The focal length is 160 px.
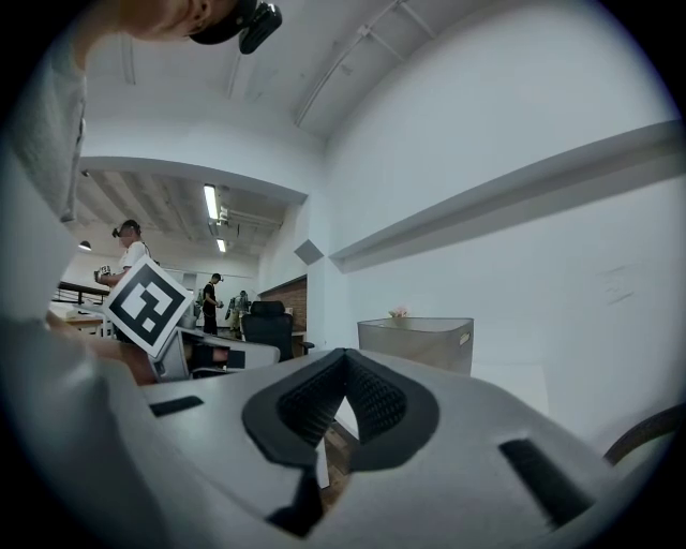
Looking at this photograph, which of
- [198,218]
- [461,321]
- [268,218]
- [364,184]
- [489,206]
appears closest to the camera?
[461,321]

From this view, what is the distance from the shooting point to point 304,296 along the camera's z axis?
2.28 metres

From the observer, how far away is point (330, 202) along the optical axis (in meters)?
1.51

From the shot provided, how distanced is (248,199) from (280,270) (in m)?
1.82

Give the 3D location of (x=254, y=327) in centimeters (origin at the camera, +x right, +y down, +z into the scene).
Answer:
(-86.1, 56.1, 138.5)

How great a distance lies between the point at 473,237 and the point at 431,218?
236mm

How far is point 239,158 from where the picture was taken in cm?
117.7

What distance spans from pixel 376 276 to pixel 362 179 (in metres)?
0.73

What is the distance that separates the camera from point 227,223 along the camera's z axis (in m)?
3.33

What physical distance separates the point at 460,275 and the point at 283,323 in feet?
5.10

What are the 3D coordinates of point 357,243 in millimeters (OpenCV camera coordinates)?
(97, -184, 1146)

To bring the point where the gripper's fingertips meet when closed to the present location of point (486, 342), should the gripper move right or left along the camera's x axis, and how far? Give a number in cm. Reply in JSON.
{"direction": "right", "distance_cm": 62.2}

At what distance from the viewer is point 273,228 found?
12.586 ft

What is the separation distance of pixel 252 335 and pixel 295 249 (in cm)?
96.3

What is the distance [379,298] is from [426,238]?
49.8cm

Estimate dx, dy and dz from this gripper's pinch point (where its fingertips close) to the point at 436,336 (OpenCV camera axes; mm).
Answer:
(228, 107, 231)

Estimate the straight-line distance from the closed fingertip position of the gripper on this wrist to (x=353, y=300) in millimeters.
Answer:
1241

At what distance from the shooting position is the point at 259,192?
145.7 centimetres

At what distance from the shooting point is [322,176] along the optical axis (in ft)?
5.56

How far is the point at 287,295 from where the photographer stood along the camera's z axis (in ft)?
9.83

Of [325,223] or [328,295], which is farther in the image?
[325,223]

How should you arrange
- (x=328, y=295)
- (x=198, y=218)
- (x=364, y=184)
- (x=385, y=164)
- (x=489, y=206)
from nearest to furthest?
1. (x=489, y=206)
2. (x=385, y=164)
3. (x=364, y=184)
4. (x=328, y=295)
5. (x=198, y=218)

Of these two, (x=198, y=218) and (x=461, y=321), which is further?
(x=198, y=218)

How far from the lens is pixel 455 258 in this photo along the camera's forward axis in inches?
27.41

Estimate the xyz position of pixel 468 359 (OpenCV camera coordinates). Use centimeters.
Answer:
(37.5, 27.2, 37.4)

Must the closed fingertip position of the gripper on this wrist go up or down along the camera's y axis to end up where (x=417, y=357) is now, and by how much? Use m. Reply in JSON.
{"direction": "down", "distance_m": 0.179}
